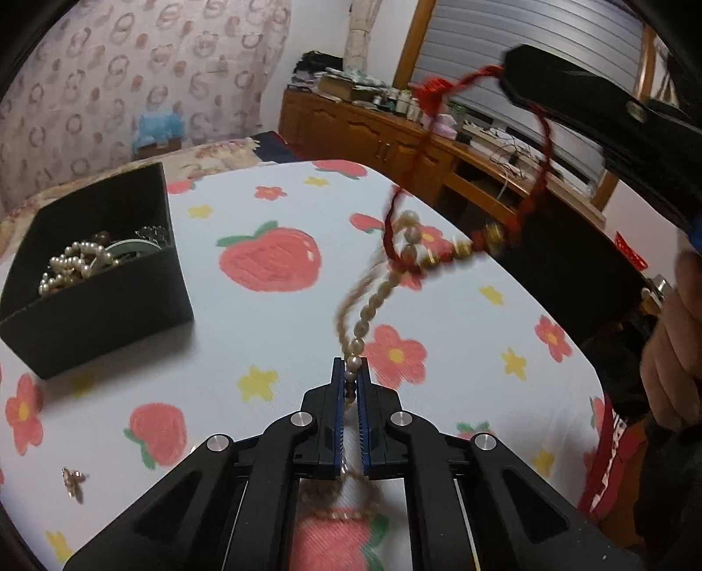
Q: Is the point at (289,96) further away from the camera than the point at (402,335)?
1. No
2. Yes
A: 2.
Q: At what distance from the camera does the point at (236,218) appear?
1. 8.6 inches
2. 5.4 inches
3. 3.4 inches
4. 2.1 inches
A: 1.
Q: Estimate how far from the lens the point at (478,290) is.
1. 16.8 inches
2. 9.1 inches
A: 2.
